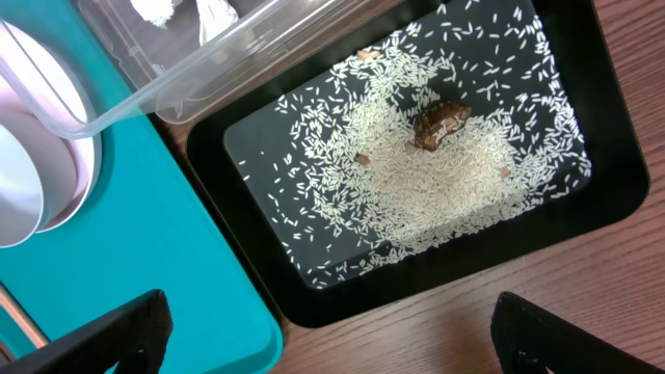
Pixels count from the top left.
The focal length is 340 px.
distance from camera to the brown food scrap at (x=447, y=113):
227mm
